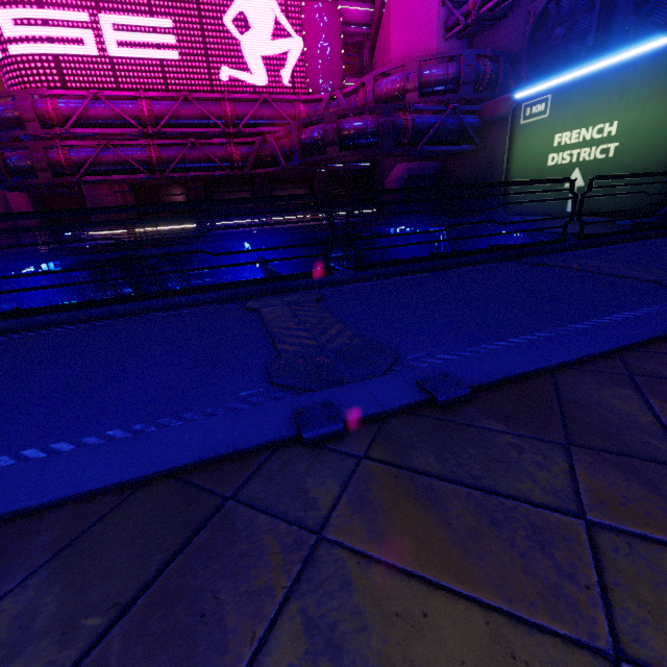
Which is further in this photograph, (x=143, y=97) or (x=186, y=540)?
(x=143, y=97)

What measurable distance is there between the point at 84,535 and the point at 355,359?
6.50 feet

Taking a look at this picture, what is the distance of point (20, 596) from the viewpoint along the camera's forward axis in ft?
3.67

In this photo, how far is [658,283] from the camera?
4.34 meters

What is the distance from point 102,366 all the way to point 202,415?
1.55 m

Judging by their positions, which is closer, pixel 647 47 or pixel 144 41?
pixel 647 47

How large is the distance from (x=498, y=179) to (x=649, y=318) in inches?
763

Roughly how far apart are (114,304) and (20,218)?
1.39 metres

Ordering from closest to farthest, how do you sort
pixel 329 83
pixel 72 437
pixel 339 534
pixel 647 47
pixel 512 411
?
pixel 339 534, pixel 512 411, pixel 72 437, pixel 647 47, pixel 329 83

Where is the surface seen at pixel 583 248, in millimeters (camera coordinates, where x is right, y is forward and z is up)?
(5295, 7074, 1802)

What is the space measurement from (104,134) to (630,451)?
30708mm

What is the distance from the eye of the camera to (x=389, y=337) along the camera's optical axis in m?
3.28

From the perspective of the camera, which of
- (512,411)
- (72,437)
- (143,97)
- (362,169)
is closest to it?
(512,411)

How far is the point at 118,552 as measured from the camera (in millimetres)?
1239

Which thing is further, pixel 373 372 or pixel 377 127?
pixel 377 127

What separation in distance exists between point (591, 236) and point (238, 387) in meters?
8.38

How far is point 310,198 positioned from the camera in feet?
16.8

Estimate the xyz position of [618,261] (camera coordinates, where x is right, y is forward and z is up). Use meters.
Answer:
(4.92, 5.76, 1.25)

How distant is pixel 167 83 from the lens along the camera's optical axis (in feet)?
71.5

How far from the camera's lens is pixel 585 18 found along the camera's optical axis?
51.6 ft

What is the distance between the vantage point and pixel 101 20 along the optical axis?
19.9m

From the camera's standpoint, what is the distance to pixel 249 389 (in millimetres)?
2516

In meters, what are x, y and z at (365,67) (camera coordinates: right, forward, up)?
(2.55, 26.80, 21.40)
